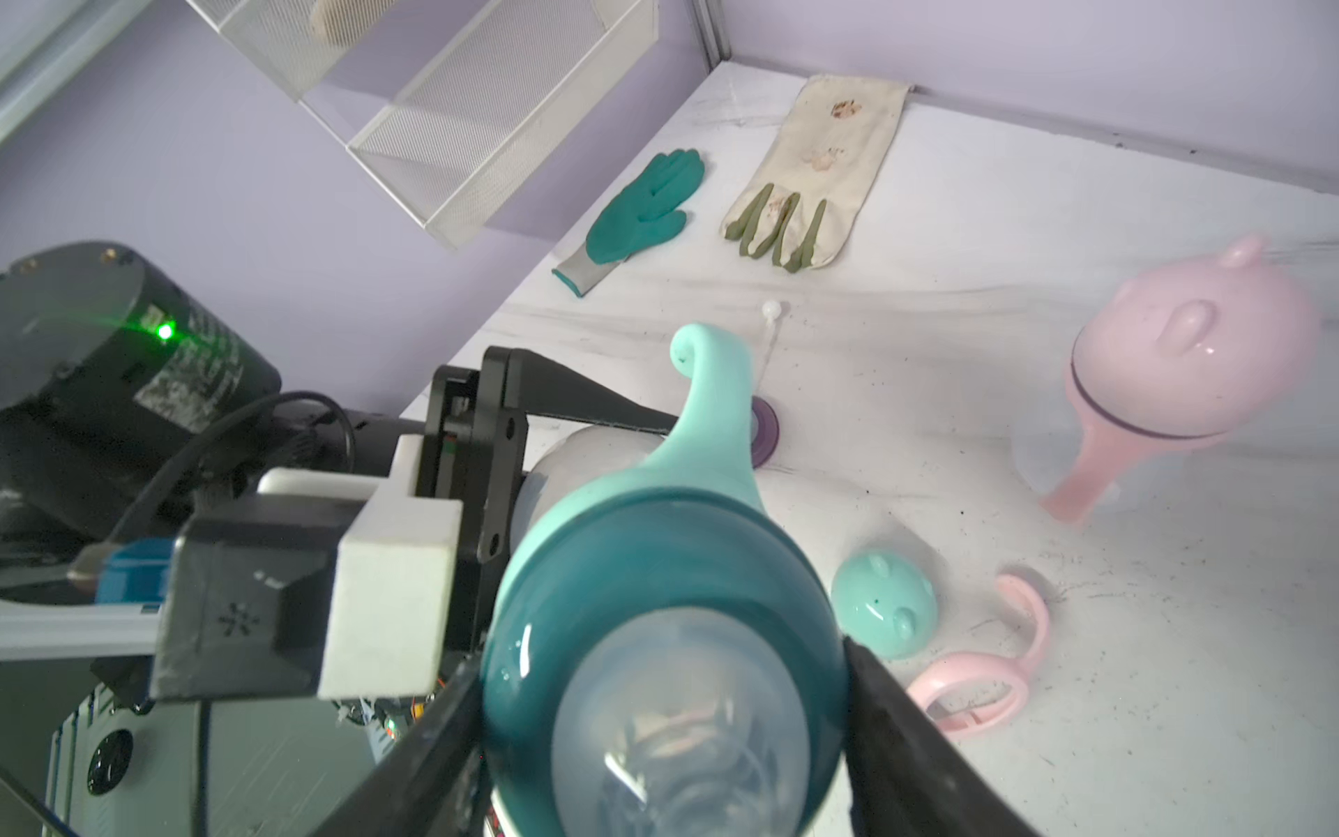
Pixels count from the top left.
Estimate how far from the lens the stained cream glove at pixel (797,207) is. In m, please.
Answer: around 0.508 m
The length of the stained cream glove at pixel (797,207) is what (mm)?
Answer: around 227 mm
